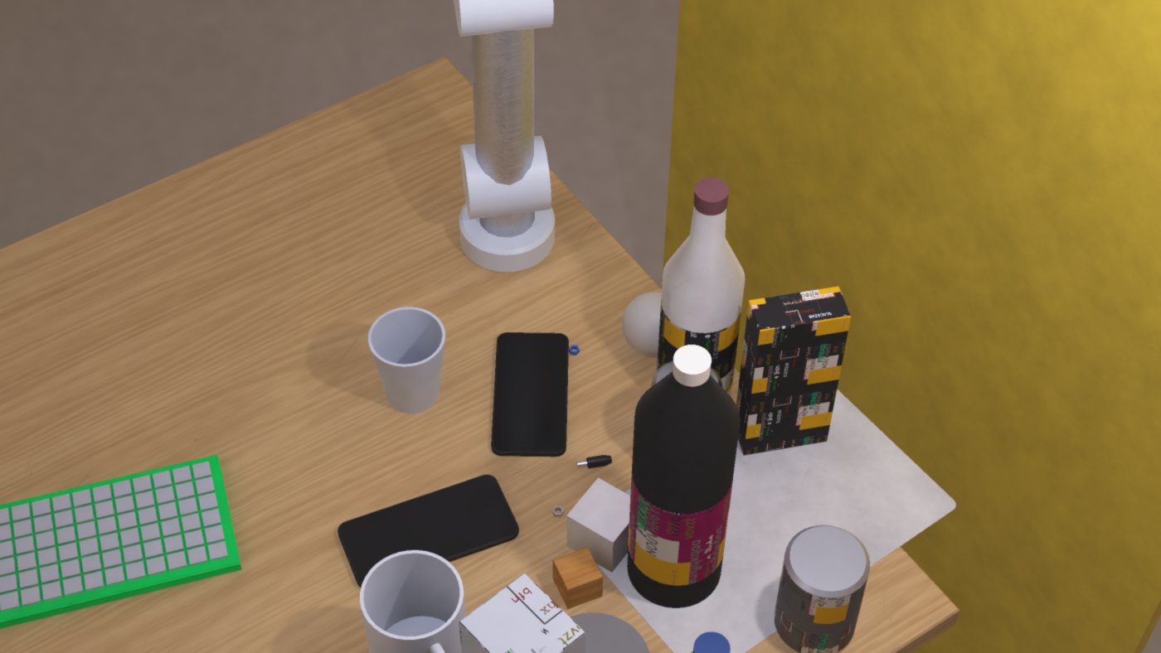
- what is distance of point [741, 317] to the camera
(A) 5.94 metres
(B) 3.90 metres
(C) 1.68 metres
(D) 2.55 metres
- (D)
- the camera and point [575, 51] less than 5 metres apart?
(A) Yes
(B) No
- (A)
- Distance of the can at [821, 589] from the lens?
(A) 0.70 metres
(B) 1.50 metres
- (B)
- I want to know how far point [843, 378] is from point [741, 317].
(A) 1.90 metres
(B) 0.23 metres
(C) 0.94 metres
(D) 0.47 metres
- (B)
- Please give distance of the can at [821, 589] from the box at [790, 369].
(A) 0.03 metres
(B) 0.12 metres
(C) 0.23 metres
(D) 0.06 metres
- (C)
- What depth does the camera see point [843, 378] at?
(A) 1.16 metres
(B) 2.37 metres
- (B)
